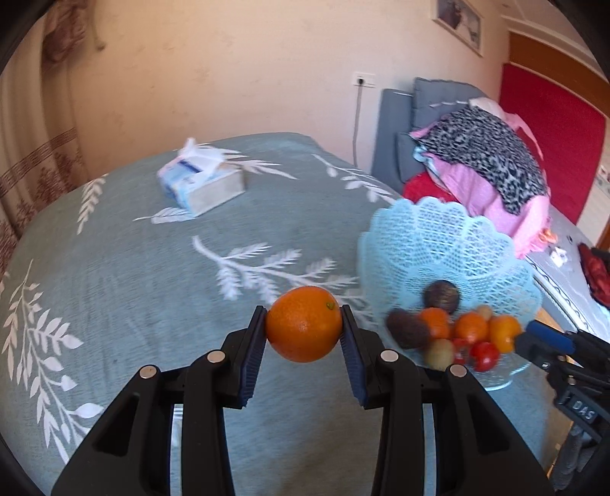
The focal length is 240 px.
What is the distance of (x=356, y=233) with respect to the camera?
0.292 meters

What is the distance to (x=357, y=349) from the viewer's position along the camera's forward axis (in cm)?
8.4

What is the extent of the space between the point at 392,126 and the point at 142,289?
155.1cm

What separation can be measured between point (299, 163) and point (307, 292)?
375mm

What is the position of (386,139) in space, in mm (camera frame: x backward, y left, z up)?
(-1345, -548, 735)

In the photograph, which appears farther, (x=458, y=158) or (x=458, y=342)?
(x=458, y=158)

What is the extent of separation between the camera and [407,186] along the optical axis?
132.9 cm

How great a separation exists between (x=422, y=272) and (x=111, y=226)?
0.444 meters

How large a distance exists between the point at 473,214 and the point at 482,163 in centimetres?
28.1

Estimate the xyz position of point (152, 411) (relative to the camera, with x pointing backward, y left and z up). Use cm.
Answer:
(-4.7, 4.5, -4.7)

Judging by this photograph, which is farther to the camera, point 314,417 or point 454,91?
point 454,91

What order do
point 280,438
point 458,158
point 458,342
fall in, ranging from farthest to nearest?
point 458,158 → point 458,342 → point 280,438

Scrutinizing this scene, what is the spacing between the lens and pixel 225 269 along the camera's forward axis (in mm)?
239

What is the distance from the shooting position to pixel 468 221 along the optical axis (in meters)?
0.235

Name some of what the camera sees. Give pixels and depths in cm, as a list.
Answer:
- table (152, 267): 23.3 cm

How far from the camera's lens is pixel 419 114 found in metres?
1.182

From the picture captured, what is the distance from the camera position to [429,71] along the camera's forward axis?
46.74 inches

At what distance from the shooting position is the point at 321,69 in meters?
0.961
